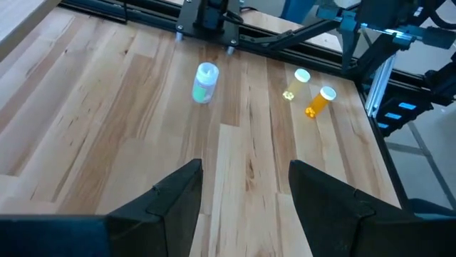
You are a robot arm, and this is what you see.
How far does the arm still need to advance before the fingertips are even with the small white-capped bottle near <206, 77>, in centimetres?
24.7 cm along the approach axis.
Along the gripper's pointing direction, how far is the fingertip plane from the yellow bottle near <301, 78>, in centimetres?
30.3 cm more.
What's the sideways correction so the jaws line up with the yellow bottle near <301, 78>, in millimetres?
About 112 mm right.
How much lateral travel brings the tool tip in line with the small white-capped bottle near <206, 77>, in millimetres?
Close to 44 mm left.
